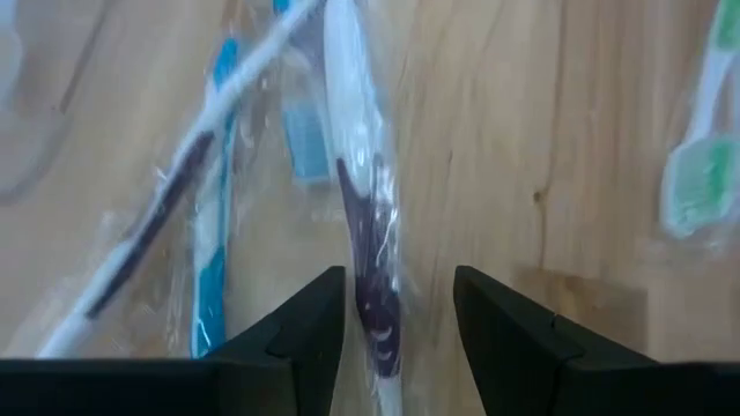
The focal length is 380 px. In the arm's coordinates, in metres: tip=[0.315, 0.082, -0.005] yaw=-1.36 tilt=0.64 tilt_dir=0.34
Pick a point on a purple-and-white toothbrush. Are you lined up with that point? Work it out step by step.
Purple-and-white toothbrush: at (364, 231)
Where the gripper would land if lowered straight down: (407, 279)
Error right in the image: about -0.013 m
Error up in the image: about 0.015 m
Image right, in the arm's axes = (cos(yaw), sin(yaw)) = (cos(-1.36), sin(-1.36)) = (0.209, -0.978)
Image up, in the arm's axes = (-sin(yaw), cos(yaw)) = (0.978, 0.209)
Move = error right * image right + error up * image up = -0.013 * (0.209, -0.978) + 0.015 * (0.978, 0.209) = (0.012, 0.016) m
New position = tip + move = (0.315, 0.082) + (0.012, 0.016) = (0.327, 0.098) m
Distance to move = sqrt(0.012^2 + 0.016^2) = 0.02000 m
Lined up (within 0.02 m)? 0.02000 >= 0.02, so no
